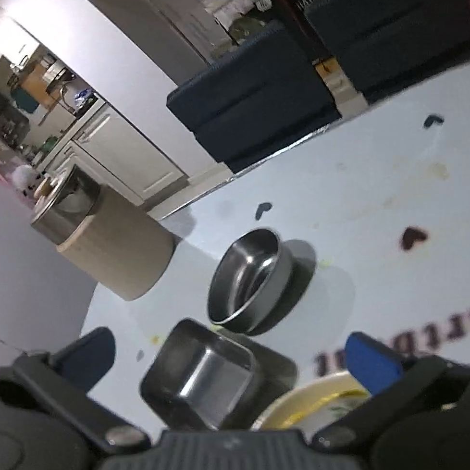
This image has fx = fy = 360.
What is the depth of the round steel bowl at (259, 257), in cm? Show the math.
Physical size ~ 11.8 cm
Edge pixels: (226, 328), (274, 232)
Apparent size = sqrt((274 - 226)**2 + (328 - 232)**2) = 107 px
Distance from the camera = focal length * physical size / apparent size = 360 * 11.8 / 107 = 39.7 cm
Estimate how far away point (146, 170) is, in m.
2.59
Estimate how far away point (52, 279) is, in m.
1.10
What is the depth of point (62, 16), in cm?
156.9
